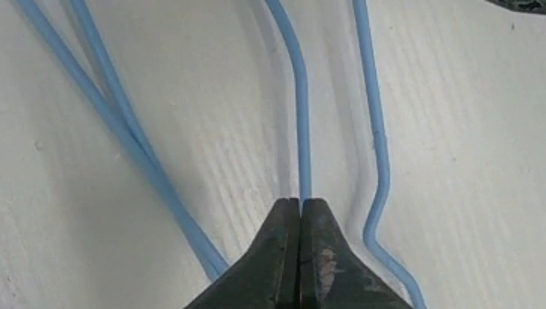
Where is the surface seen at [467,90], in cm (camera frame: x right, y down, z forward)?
(6.8, -2.2, 22.3)

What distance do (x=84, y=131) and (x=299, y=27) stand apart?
2.82 inches

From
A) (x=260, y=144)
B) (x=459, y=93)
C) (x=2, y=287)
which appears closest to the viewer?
(x=2, y=287)

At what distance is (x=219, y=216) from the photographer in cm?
19.6

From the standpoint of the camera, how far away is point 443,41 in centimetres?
21.9

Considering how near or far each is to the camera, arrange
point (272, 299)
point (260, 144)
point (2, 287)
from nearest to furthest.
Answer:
point (272, 299) → point (2, 287) → point (260, 144)

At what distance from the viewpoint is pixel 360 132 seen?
21.0cm

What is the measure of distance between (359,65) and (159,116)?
0.218ft

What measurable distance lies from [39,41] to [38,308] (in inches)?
2.85

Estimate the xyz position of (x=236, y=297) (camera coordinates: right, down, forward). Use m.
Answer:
(-0.005, 0.020, 0.091)

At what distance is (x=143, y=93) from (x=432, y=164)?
9.9cm

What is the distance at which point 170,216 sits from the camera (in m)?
0.191

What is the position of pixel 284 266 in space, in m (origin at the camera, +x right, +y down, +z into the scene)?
(0.002, 0.017, 0.102)

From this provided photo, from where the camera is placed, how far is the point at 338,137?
0.207m

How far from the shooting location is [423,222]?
8.58 inches

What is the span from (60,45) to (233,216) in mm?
69

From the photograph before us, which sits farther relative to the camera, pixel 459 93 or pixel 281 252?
pixel 459 93

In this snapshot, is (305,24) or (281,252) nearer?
(281,252)

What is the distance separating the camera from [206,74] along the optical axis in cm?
19.3

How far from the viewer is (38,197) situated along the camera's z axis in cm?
17.9

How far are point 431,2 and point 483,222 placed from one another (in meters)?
0.079

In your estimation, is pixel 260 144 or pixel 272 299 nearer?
pixel 272 299

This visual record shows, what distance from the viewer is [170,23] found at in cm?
18.9
